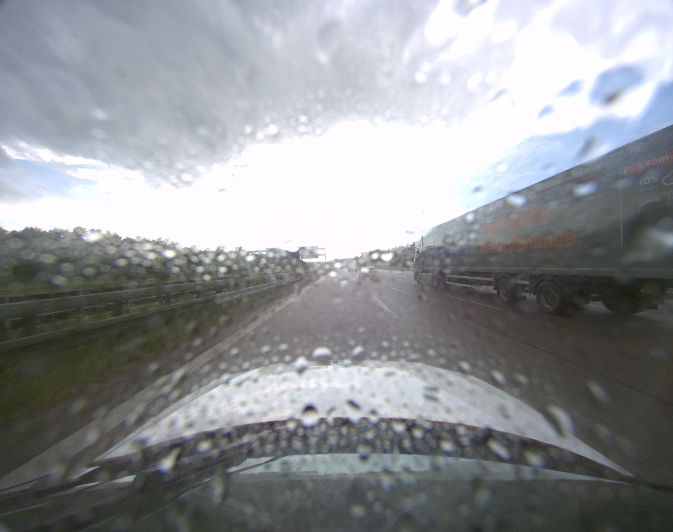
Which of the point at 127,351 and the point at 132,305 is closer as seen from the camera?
the point at 127,351

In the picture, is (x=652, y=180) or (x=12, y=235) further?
(x=12, y=235)

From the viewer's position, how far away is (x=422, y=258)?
63.3ft

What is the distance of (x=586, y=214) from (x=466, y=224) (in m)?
5.85

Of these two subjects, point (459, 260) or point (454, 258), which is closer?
point (459, 260)

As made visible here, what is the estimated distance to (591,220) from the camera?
6.11 meters

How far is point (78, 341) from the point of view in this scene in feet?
11.9

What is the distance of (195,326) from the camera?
5921 millimetres

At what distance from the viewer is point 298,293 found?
14.3 metres

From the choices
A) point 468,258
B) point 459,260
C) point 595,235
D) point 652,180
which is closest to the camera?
point 652,180

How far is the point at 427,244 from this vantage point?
18476 millimetres

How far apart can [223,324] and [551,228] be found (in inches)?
380

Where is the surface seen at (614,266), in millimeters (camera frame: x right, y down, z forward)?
(6128, 54, 5650)

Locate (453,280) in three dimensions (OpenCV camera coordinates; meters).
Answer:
(6.51, 0.89, 14.56)

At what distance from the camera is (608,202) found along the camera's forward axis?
572 cm

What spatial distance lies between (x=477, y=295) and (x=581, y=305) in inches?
208

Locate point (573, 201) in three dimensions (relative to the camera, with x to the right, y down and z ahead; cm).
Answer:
(609, -163, 661)

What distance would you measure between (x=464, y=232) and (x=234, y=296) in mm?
10898

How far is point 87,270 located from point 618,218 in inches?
3079

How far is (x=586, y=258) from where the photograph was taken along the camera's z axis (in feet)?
20.8

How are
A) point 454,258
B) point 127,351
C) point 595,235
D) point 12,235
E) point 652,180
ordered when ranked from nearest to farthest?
point 127,351 → point 652,180 → point 595,235 → point 454,258 → point 12,235

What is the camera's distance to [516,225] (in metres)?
8.74

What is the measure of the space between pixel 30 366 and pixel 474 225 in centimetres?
1345
